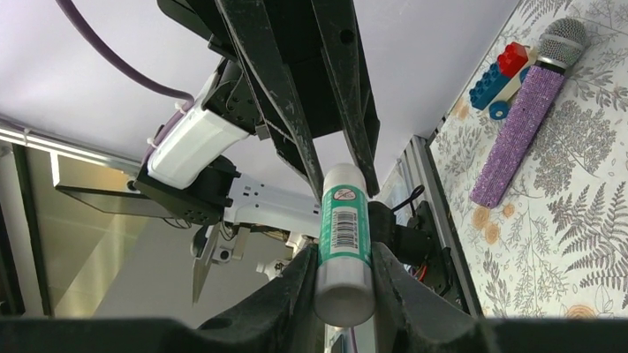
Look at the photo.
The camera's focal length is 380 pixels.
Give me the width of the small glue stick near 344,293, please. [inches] 0.7 inches
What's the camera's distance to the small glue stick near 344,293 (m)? 0.115 metres
